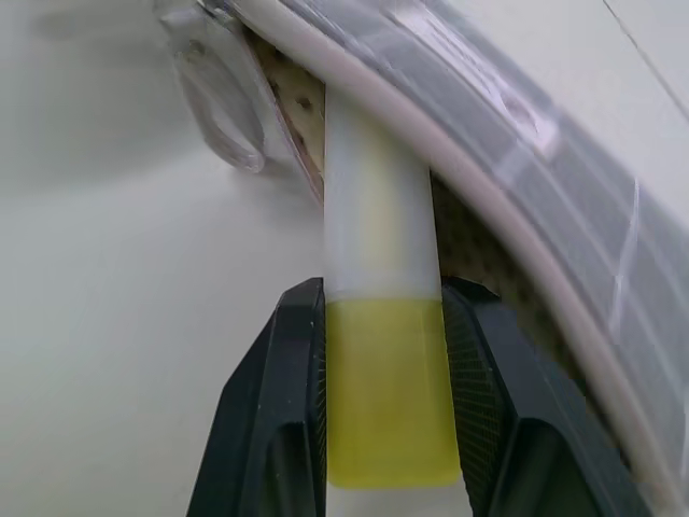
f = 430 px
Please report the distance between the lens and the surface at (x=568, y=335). 7.6 cm
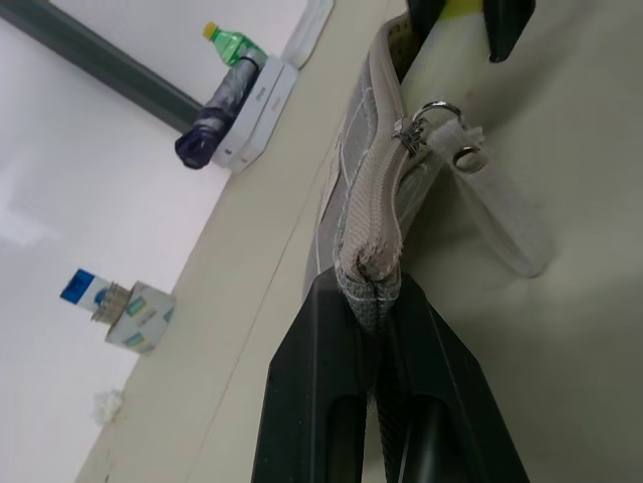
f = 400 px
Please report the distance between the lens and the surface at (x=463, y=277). 13.3 cm
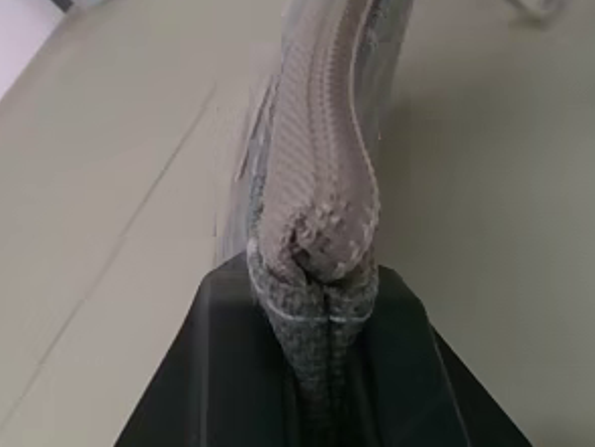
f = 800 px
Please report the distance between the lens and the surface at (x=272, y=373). 6.8 cm
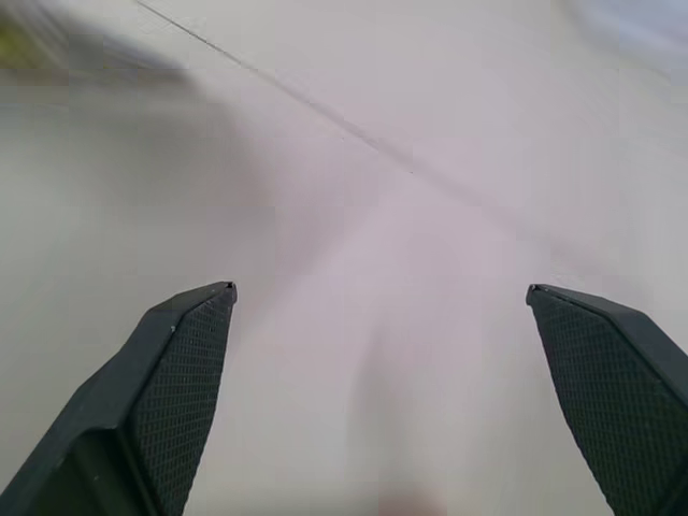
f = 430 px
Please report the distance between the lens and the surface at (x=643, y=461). 6.3 cm
